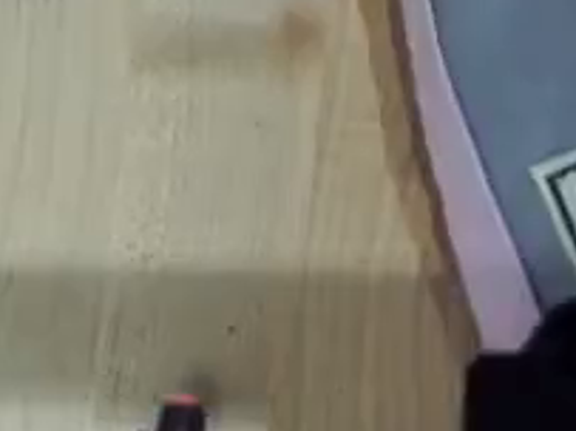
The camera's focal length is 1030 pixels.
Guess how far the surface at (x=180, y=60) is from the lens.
About 25.8 cm
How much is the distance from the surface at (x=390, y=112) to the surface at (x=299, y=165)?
About 2.7 cm
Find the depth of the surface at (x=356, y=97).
About 25.8 cm
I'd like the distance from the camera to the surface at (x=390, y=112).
About 25.8 cm
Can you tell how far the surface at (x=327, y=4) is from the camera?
About 26.3 cm
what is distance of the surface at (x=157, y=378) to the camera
About 24.4 cm
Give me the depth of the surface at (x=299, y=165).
About 25.5 cm
